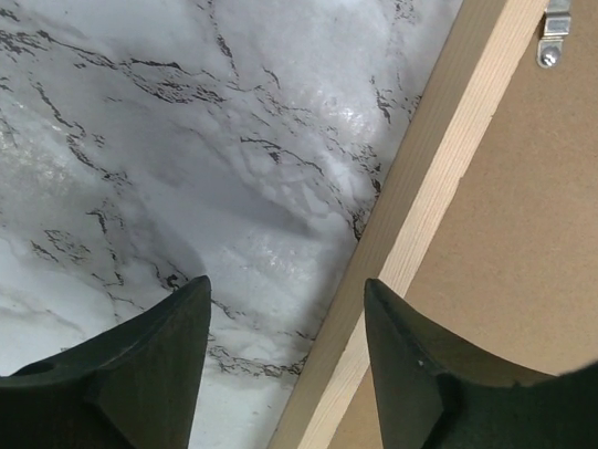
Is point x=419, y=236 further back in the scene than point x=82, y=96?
Yes.
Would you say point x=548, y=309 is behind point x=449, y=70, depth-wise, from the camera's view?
Yes.
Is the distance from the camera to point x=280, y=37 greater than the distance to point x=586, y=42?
No.
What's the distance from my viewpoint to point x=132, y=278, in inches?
5.7
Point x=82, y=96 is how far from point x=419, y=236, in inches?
4.4
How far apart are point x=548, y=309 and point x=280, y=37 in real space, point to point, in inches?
6.8
